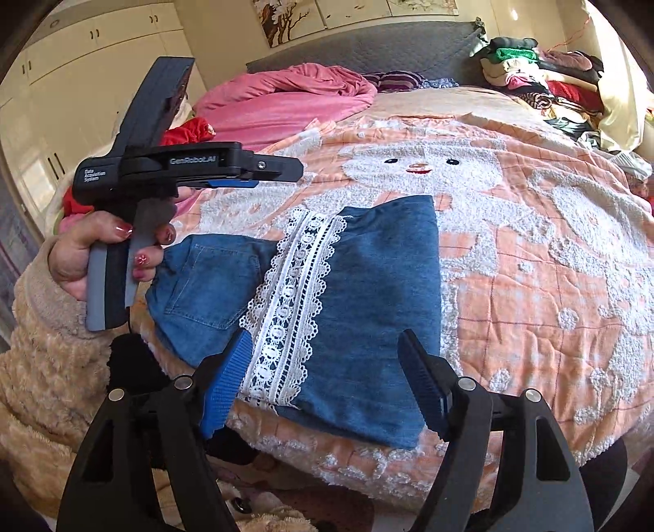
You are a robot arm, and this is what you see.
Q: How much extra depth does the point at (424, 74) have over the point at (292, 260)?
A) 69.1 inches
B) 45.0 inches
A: B
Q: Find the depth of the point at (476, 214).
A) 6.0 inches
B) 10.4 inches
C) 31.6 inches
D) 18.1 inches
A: B
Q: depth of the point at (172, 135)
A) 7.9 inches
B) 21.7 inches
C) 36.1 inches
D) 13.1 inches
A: B
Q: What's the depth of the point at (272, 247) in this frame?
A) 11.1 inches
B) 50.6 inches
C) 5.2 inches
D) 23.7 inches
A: A
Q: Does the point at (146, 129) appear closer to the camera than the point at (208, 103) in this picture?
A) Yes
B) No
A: A
